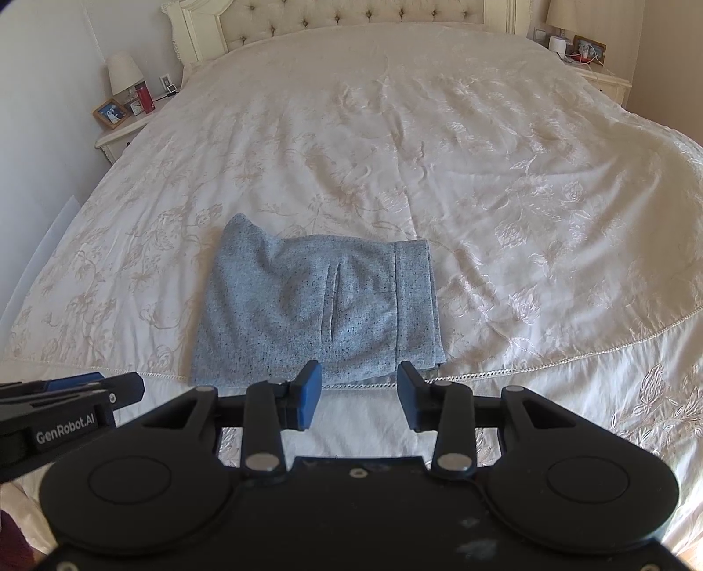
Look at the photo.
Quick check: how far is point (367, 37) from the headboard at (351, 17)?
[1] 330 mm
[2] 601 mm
1
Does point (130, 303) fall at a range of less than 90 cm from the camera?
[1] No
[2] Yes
2
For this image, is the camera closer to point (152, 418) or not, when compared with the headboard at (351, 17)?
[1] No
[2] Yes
2
